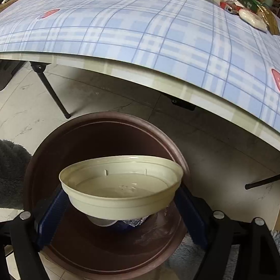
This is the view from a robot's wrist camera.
> Tell me if the point at <178, 24> is beyond 0.08 m from the camera. Write 1 for yes and 0 for no.
1
> quick q: the cream bowl located at <121, 187> under 0.06 m from the cam? Write 1 for yes and 0 for no.
0
> Does the camera see the point at <199, 192> from a shorter distance than the point at <26, 54>? Write 1 for yes and 0 for no.
0
> I wonder if the point at <122, 7> is further away from the camera than the point at <155, 131>. Write 1 for yes and 0 for no.
0
> please estimate depth for the point at <36, 159>
Measure in metres. Just the number.
0.211
> How far does the point at <57, 146> lie from the point of view of this shot (metres)? Just the number.
0.240
> What's the spatial distance between the point at <155, 131> and the point at <36, 159> (metres)? Just the number.
0.194
> Can you estimate how far the point at <178, 24> is from the cream bowl located at <121, 187> (metres)? Just the number.
0.141
